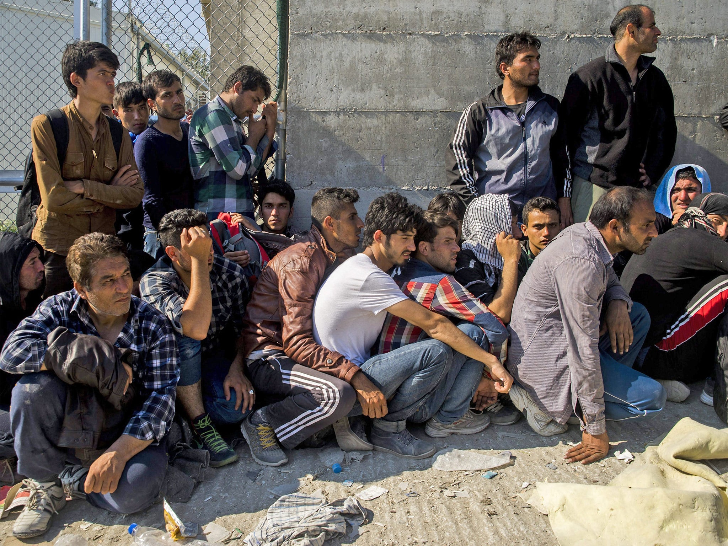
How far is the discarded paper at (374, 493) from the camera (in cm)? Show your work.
Edges: (356, 495), (388, 490)
Real size ≈ 17.0 cm
Size in the image = √((388 − 356)² + (495 − 490)²) = 32 px
Focal length ≈ 560 px
Depth = focal length × real size ÷ size in the image = 560 × 17.0 ÷ 32 = 297.5 cm
